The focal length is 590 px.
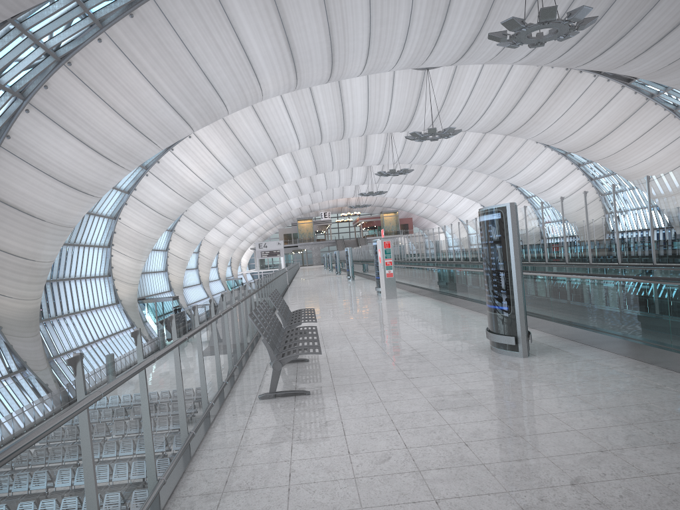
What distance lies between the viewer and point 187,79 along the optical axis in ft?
89.0

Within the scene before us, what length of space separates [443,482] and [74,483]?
81.5 inches

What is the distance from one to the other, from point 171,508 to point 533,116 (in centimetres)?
4885

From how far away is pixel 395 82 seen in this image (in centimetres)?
4319

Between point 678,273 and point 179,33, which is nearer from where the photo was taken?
point 678,273

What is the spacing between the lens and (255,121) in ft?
143

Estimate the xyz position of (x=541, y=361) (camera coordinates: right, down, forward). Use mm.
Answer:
(2328, 1231, 6801)

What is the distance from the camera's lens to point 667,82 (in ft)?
117

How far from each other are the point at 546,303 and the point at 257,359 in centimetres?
447

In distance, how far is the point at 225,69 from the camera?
90.7 ft

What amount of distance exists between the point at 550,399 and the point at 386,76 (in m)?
39.9

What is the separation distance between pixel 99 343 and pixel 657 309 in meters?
39.2

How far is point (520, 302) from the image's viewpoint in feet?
23.3

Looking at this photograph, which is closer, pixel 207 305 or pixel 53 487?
pixel 53 487

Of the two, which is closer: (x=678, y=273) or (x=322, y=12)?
(x=678, y=273)

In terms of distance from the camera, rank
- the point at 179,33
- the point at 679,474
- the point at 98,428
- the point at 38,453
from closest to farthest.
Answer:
the point at 38,453
the point at 98,428
the point at 679,474
the point at 179,33

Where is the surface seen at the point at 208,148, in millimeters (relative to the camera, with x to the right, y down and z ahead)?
(-9794, -7959, 43975)

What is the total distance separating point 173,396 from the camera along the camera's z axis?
14.7ft

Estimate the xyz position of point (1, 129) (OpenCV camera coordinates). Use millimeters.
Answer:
(-14077, -5208, 24502)

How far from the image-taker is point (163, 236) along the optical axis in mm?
60235

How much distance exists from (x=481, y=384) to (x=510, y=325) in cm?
153

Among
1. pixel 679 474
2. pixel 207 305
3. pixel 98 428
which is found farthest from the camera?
pixel 207 305

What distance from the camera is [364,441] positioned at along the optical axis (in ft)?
14.6
